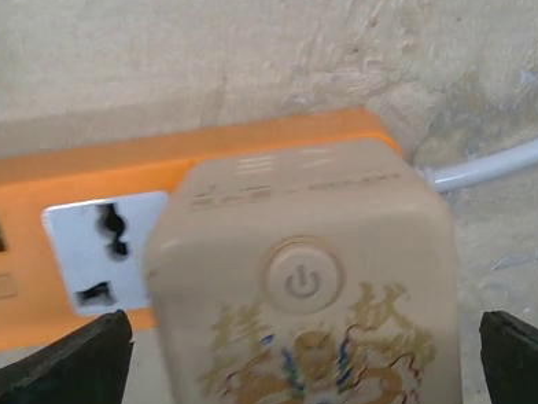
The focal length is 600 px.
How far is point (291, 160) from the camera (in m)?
0.137
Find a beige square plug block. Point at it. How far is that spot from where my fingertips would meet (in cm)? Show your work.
Where the fingertips would meet: pixel (306, 340), depth ≈ 14.8 cm
Beige square plug block: pixel (301, 252), depth ≈ 10.2 cm
Ahead = object depth - fingertip depth = 10.2 - 14.8 = -4.6 cm
Right of the fingertips ≈ 0.0 cm
Down from the fingertips ≈ -2.3 cm
Total distance = sqrt(ahead^2 + right^2 + down^2) = sqrt((-4.6)^2 + 0.0^2 + (-2.3)^2) = 5.1 cm
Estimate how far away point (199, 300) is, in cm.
10.4
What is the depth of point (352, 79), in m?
0.182
